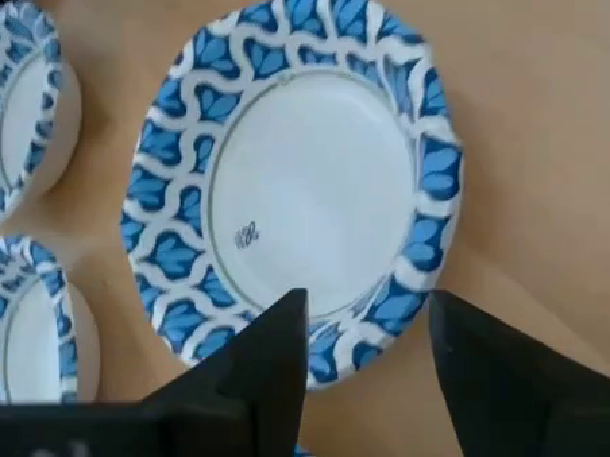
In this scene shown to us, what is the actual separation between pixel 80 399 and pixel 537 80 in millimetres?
301

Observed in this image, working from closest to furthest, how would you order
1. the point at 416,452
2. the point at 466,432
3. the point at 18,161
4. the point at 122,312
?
the point at 466,432, the point at 416,452, the point at 122,312, the point at 18,161

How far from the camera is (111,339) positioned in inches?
12.43

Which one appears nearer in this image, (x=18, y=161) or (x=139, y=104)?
(x=139, y=104)

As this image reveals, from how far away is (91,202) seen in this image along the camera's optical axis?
13.79 inches

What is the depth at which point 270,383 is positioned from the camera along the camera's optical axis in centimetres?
6.2

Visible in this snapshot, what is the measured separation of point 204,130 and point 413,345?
0.17 metres

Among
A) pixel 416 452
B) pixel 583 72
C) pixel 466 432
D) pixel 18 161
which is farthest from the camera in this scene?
pixel 18 161

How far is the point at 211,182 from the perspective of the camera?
10.49 inches

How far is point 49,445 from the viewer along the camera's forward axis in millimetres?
36

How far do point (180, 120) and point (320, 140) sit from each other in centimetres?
8.2

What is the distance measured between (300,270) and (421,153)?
97 mm

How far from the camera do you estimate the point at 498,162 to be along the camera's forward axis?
18.6 centimetres

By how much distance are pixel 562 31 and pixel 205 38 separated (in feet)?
0.55

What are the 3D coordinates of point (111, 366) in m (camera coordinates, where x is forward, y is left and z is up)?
(0.312, 0.134, -0.096)

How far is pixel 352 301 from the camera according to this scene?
21.0cm

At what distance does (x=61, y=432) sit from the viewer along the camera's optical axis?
0.04m

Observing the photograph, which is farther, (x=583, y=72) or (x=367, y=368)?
(x=367, y=368)

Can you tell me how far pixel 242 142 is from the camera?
0.855 feet

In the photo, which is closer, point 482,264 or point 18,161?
point 482,264

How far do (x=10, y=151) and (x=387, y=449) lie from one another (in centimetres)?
41.6

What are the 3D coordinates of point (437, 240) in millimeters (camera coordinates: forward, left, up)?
(149, -47, -4)

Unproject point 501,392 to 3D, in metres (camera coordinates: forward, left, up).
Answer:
(0.068, -0.032, -0.027)
